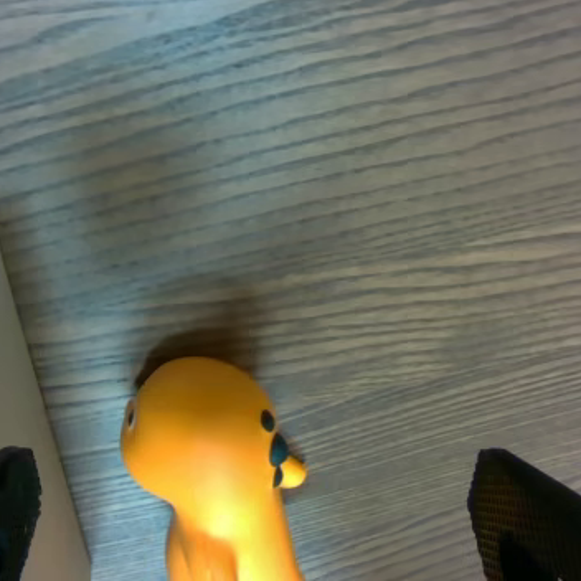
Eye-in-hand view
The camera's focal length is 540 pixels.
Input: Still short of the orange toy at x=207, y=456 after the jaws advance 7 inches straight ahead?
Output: No
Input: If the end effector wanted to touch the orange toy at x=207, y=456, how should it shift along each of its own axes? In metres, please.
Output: Left 0.015 metres; down 0.077 metres; forward 0.089 metres
